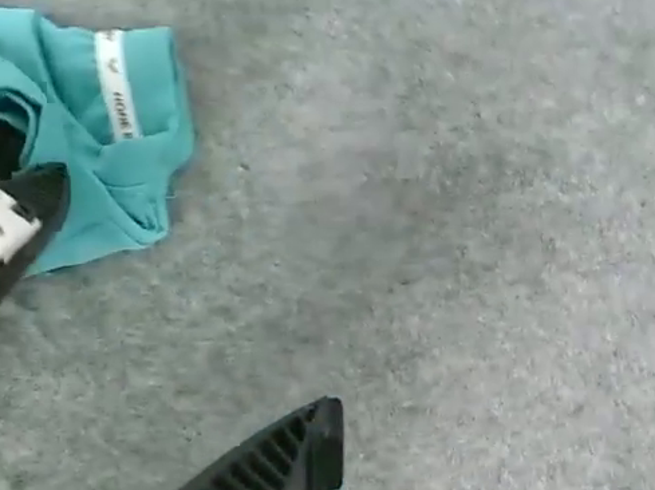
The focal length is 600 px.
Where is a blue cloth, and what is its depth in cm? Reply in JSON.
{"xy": [122, 190], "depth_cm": 24.0}
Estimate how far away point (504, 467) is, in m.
0.302
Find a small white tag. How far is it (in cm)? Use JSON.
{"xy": [117, 93], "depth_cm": 23.7}
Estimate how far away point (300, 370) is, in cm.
27.5
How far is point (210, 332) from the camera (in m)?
0.264
